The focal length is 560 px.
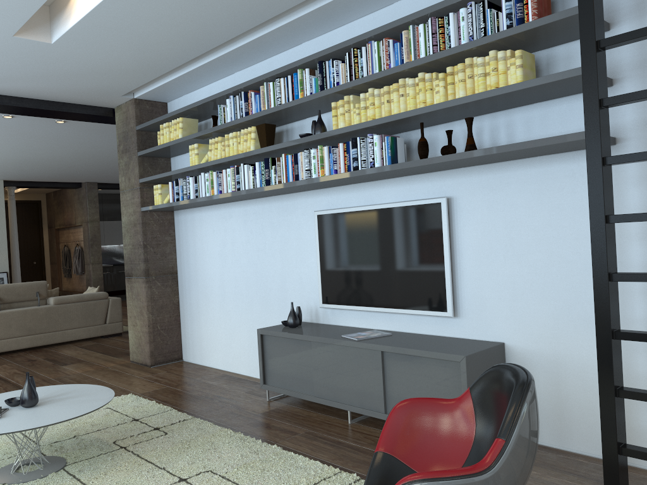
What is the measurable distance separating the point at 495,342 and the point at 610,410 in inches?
39.9

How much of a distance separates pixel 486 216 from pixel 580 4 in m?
1.37

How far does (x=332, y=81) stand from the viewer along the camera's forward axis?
13.3ft

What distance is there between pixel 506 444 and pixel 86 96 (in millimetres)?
5760

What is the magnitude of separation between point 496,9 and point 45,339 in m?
7.29

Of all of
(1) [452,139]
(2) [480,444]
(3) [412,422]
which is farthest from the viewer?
(1) [452,139]

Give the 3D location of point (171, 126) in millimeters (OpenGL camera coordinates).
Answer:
(-1558, 1189, -5745)

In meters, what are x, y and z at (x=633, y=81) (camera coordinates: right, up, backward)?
(1.63, 0.84, -2.94)

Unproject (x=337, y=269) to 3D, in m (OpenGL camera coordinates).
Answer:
(0.11, -0.22, -4.52)

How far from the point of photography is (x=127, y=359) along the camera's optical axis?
6.76 meters

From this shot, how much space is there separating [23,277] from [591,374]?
1541 cm

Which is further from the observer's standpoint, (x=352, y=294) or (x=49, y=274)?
(x=49, y=274)

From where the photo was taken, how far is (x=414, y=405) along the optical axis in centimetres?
235

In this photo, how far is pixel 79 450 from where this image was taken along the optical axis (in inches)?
146

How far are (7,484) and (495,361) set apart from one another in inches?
117

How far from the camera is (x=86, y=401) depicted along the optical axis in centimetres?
345

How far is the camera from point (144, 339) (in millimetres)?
6296

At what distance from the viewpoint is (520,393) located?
1.78 metres

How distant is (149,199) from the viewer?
20.6 ft

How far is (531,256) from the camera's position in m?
3.39

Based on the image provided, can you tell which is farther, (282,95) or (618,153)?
(282,95)

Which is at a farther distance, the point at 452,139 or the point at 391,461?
the point at 452,139

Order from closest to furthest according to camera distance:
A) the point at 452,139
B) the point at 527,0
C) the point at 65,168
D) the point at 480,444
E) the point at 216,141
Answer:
the point at 480,444 < the point at 527,0 < the point at 452,139 < the point at 216,141 < the point at 65,168
